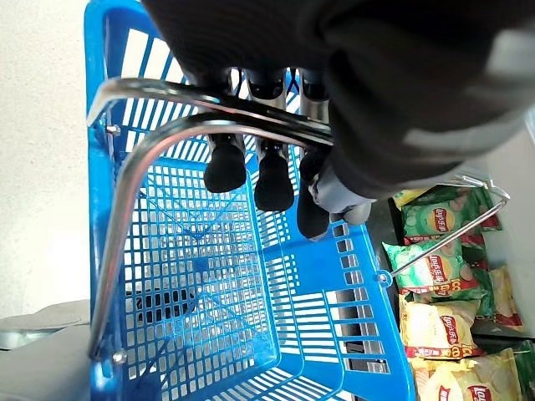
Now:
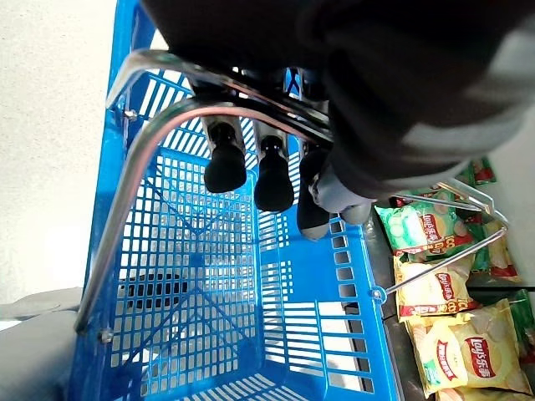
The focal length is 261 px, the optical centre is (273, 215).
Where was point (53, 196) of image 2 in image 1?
[80, 205]
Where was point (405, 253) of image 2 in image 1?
[410, 292]
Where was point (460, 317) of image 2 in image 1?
[463, 363]
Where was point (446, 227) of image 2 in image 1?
[453, 270]
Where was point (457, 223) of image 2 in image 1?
[463, 267]
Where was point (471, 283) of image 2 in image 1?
[475, 330]
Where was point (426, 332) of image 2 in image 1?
[429, 377]
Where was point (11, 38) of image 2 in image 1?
[63, 60]
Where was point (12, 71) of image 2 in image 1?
[60, 89]
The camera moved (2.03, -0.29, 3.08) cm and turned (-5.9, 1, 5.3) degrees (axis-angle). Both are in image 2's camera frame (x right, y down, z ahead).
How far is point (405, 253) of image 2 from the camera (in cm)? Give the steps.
In image 1: (410, 292)
Lens distortion: small
Without the rotation = (410, 292) rotated by (5.9, -1, -5.3) degrees = (406, 251)
Parallax in y = 251 - 253 = -2 px, too small to triangulate
Depth by eye ≈ 81.6 cm
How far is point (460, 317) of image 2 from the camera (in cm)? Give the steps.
In image 1: (463, 363)
Lens distortion: small
Without the rotation = (463, 363) rotated by (5.9, -1, -5.3) degrees = (458, 311)
Parallax in y = 311 - 317 = -6 px, too small to triangulate
Depth by eye ≈ 70.9 cm
